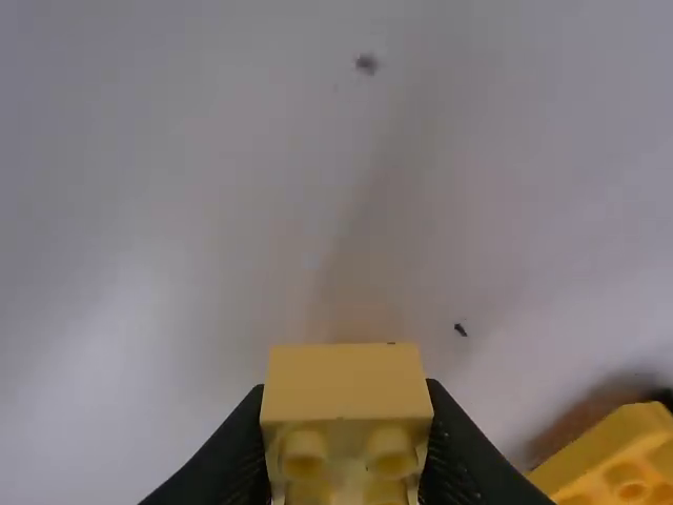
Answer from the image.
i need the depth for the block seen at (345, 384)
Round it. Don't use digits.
Eight centimetres.
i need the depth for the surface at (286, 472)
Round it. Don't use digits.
Eight centimetres.
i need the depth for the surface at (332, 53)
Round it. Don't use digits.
Eight centimetres.
